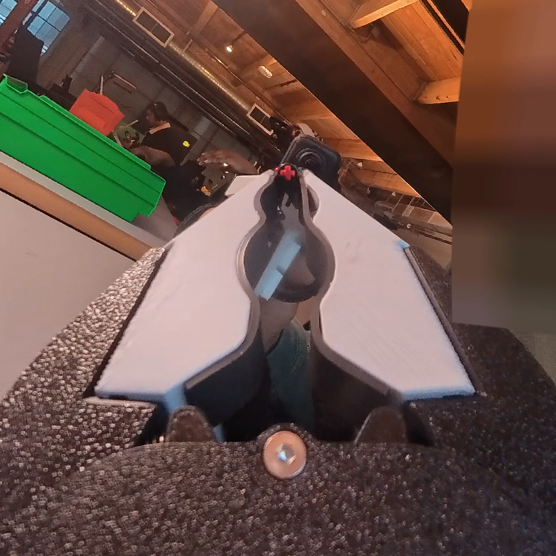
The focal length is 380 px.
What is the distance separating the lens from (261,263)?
102 mm

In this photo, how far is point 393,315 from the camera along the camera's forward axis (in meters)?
0.080

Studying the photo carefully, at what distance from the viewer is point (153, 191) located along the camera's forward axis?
0.689m

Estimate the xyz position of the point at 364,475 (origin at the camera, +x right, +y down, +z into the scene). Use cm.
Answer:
(1.2, 2.5, 5.5)

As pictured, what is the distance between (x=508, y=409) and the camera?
0.211 feet

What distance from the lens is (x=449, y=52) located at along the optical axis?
3480 mm

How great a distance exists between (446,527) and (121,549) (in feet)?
0.125

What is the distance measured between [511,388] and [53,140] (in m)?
0.707

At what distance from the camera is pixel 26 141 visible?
0.587 m

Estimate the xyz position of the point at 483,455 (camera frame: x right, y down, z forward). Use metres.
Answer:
(0.031, 0.025, 0.060)

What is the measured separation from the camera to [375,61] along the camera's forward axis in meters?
3.940

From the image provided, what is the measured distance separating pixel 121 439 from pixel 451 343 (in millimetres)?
59

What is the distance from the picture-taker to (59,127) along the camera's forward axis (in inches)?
23.27

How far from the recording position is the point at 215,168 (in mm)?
4267

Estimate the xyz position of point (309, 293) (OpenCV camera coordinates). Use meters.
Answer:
(0.021, 0.006, 0.233)
